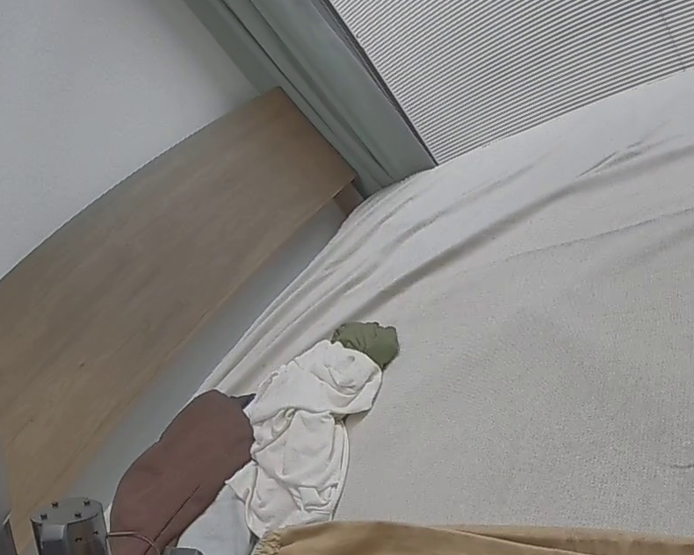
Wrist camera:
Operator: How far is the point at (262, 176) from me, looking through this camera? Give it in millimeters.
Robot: Approx. 1339 millimeters
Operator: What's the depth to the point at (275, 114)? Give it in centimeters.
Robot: Approx. 143 centimeters
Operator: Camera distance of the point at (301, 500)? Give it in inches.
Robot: Approx. 17 inches
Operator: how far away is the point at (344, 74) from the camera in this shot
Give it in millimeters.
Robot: Approx. 1311 millimeters
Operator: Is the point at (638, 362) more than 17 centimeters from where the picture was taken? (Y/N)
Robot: Y
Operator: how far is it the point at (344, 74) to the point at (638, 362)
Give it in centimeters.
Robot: Approx. 123 centimeters
